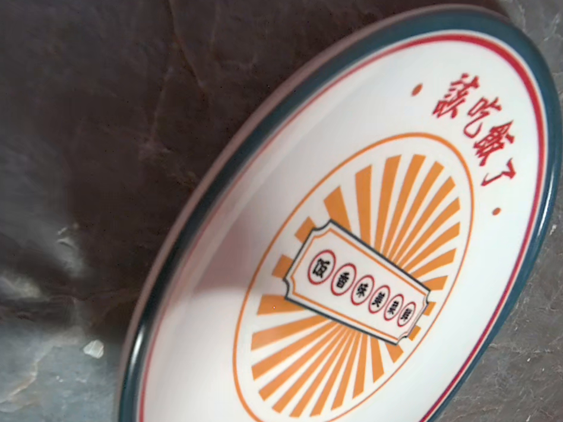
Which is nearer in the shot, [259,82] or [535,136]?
[259,82]

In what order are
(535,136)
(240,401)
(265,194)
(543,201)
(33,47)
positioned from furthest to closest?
(543,201) > (535,136) > (240,401) > (265,194) > (33,47)

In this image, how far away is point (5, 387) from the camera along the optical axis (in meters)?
0.100

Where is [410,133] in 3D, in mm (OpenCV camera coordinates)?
(38, -21, 129)

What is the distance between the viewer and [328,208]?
0.403ft

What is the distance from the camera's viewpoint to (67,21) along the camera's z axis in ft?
0.271

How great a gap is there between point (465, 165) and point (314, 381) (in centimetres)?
9.1

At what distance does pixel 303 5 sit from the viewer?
0.368ft

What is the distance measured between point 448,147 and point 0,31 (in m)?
0.130

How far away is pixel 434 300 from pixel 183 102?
0.132 m

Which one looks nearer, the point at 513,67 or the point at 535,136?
the point at 513,67

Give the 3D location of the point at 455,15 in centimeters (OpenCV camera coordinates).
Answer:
(4.3, -4.6, 11.2)

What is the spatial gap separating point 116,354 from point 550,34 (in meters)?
0.196

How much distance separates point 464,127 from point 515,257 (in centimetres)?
8.2

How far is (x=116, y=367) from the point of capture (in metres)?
0.118

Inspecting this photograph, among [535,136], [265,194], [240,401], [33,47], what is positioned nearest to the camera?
[33,47]

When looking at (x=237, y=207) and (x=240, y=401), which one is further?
(x=240, y=401)

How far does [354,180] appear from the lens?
0.125m

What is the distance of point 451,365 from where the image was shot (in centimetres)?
20.1

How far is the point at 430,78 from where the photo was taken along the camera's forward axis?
120 millimetres

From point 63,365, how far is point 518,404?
0.352 metres

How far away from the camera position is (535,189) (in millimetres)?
181

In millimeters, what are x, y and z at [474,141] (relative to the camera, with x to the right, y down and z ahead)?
(64, -21, 149)
